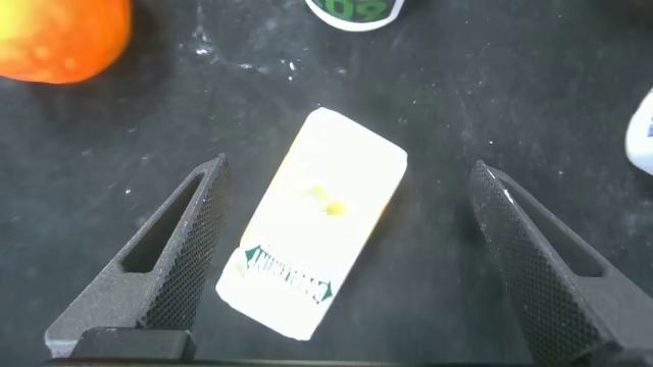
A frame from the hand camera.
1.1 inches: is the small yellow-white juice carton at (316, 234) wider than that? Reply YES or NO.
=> YES.
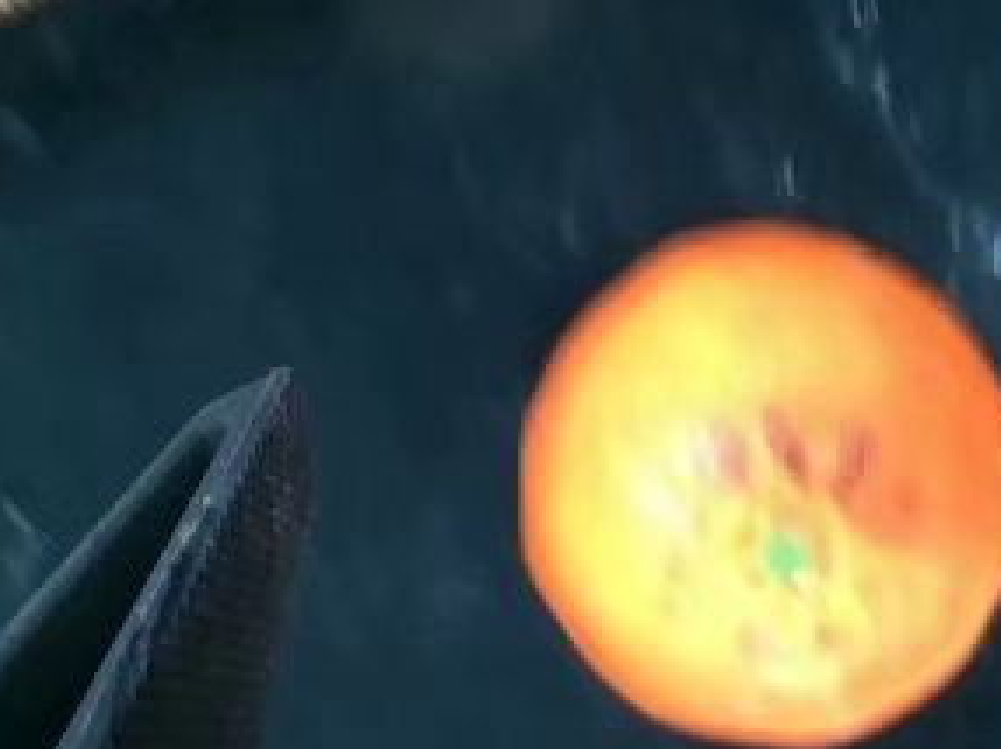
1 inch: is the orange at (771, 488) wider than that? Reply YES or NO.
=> YES.
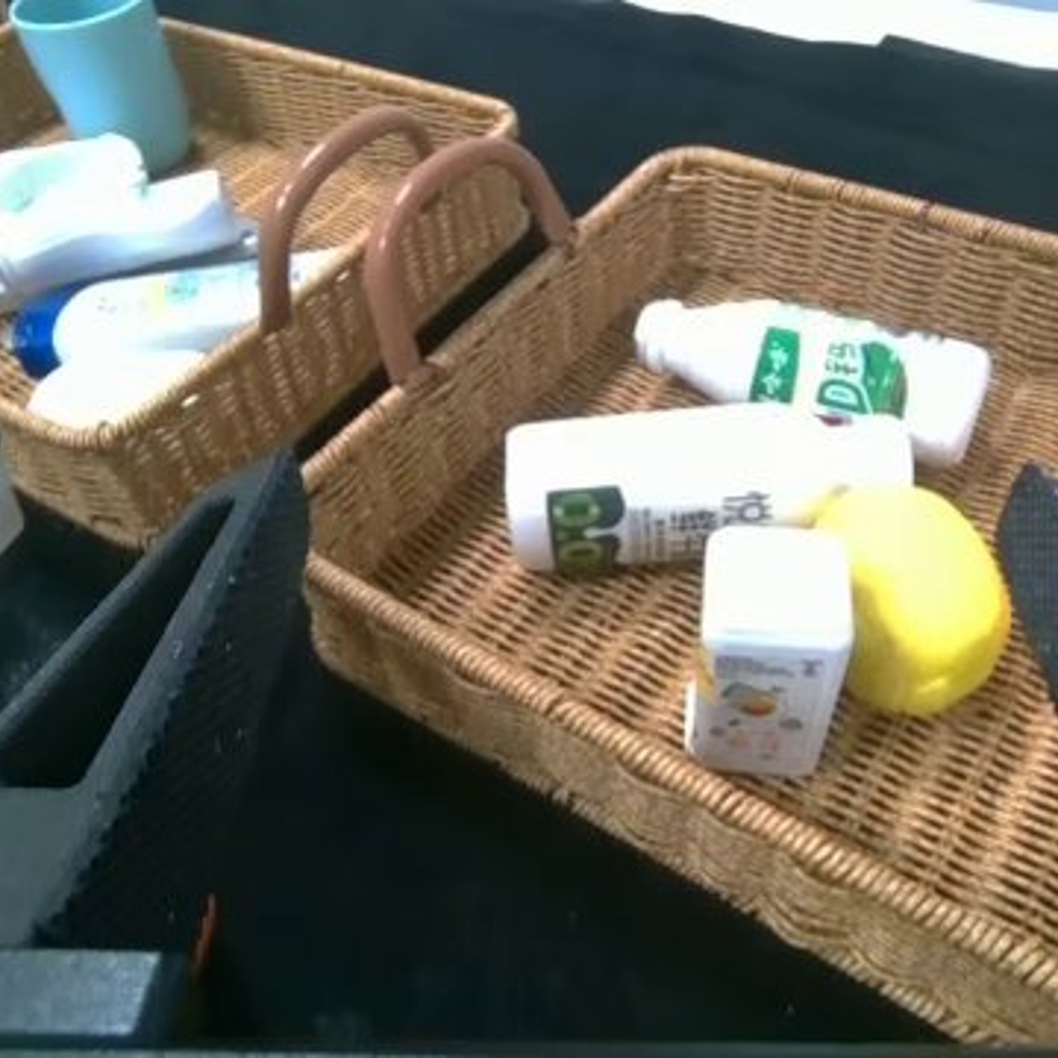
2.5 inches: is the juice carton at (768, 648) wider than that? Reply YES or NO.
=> NO.
